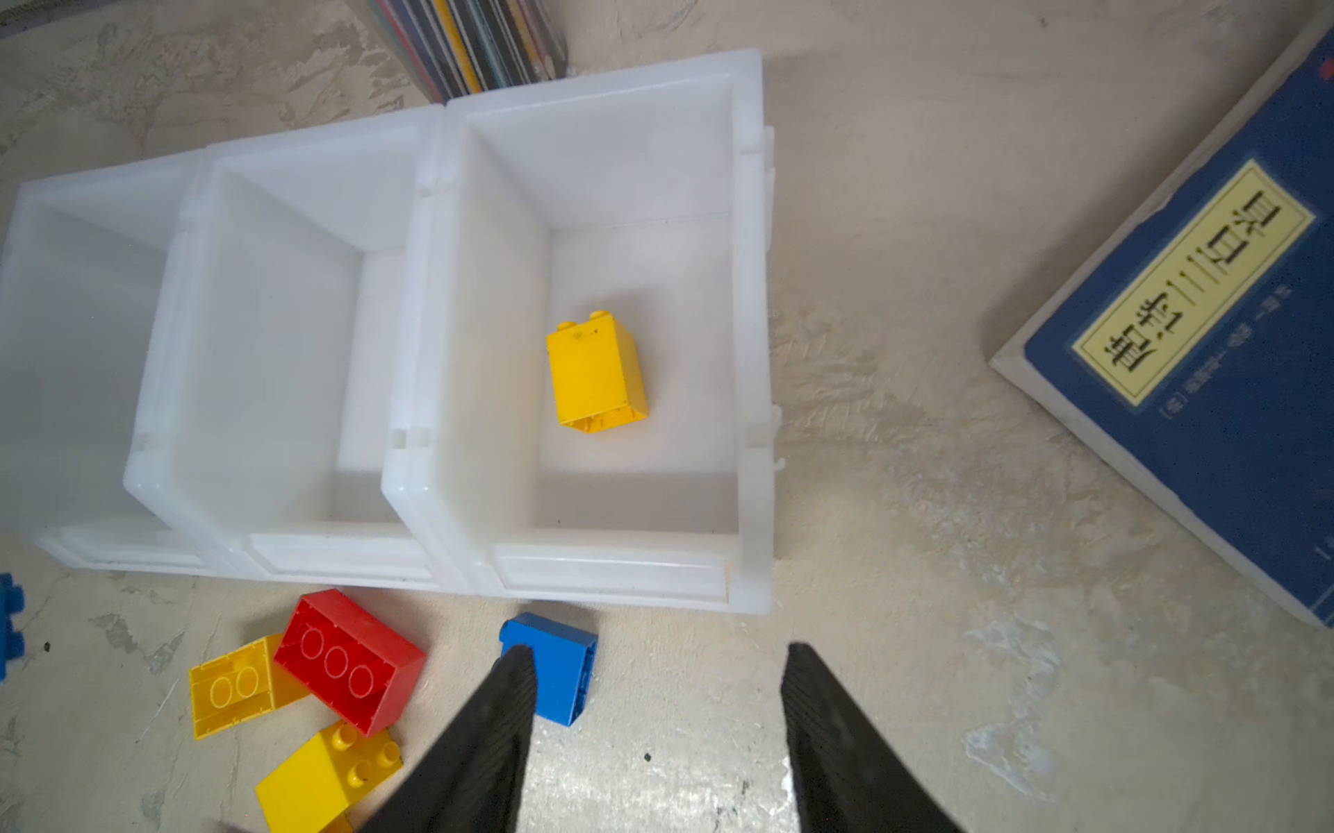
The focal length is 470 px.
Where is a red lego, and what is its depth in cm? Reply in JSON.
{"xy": [358, 666], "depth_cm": 21.6}
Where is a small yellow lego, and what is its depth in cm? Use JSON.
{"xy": [340, 765], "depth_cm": 20.2}
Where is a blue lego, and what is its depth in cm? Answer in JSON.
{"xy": [563, 646], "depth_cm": 20.4}
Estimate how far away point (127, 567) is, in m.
0.24
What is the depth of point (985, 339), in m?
0.20
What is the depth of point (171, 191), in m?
0.22
